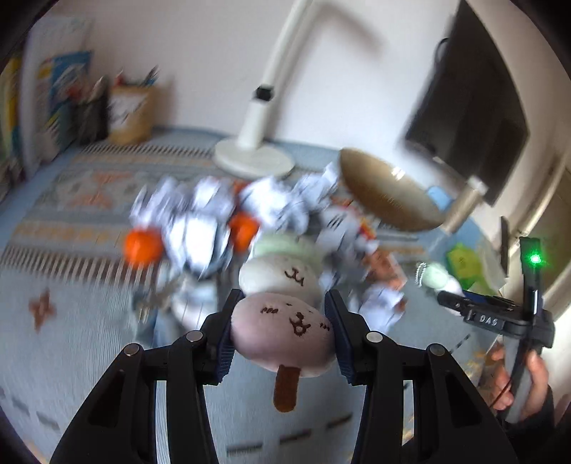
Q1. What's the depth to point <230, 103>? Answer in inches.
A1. 16.0 in

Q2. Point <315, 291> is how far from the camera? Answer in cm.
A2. 11.5 cm

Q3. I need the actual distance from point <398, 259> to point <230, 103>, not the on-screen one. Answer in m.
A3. 0.459 m

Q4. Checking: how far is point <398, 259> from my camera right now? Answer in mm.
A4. 333 mm

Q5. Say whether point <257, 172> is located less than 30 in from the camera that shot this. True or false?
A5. true

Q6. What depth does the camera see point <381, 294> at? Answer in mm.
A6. 200 mm

